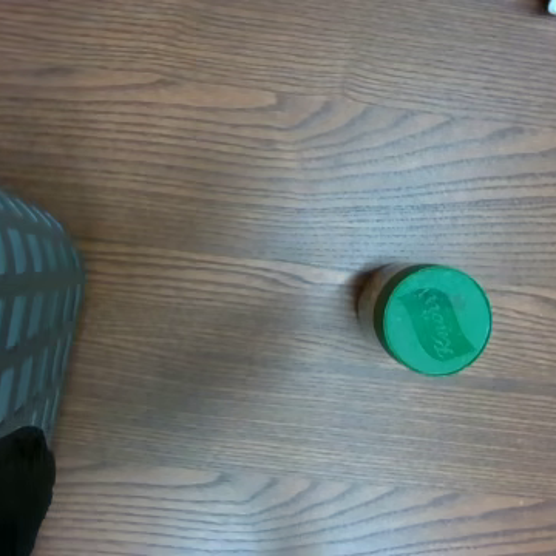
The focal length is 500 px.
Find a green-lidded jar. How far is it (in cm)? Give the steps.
Location: (423, 306)
Opposite edges: (425, 264), (425, 374)
Size in pixels = 374 - 264 = 110 px
Actual size ≈ 6.4 cm
Depth = focal length · actual size / size in pixels = 500 · 6.4 / 110 = 29.1 cm
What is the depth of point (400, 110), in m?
0.371
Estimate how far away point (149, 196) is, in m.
0.363
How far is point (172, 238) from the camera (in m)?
0.365
